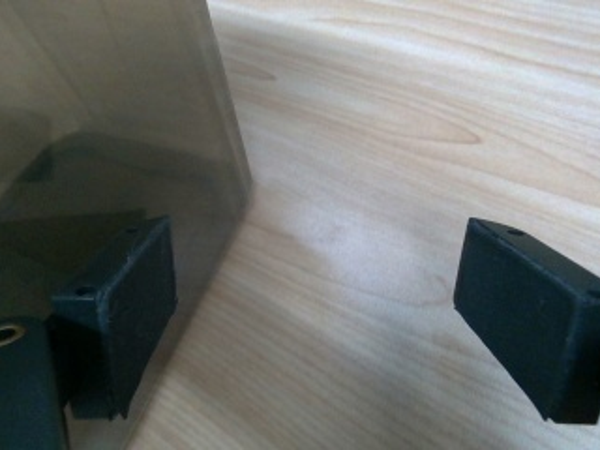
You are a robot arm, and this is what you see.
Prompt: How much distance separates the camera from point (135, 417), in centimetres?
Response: About 12.7 centimetres from the camera.

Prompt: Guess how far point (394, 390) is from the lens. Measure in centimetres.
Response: Looks like 12.0 centimetres.

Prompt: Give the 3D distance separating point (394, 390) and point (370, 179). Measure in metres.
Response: It comes to 0.077 metres.

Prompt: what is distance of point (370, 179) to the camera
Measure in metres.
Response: It's about 0.160 metres away.

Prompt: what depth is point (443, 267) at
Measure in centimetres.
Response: About 13.7 centimetres from the camera.

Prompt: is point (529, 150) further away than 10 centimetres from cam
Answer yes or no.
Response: Yes.

